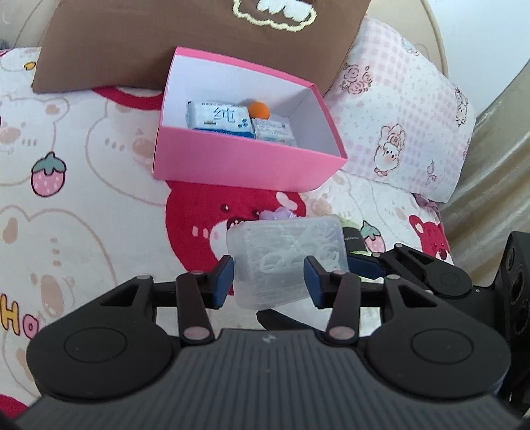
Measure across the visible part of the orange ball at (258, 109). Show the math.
Physical span ≈ 4.4 cm
Edge pixels: (248, 109), (270, 110)
Span in the image = √((270 - 248)² + (110 - 109)²) = 22 px
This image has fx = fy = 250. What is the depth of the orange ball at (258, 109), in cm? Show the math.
Distance = focal length × physical span / span in the image = 250 × 4.4 / 22 = 50.0 cm
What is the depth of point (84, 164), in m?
0.287
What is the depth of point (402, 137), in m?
0.549
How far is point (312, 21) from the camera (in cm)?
36.5
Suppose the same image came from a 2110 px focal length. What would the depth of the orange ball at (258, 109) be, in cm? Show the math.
Distance = focal length × physical span / span in the image = 2110 × 4.4 / 22 = 422.0 cm
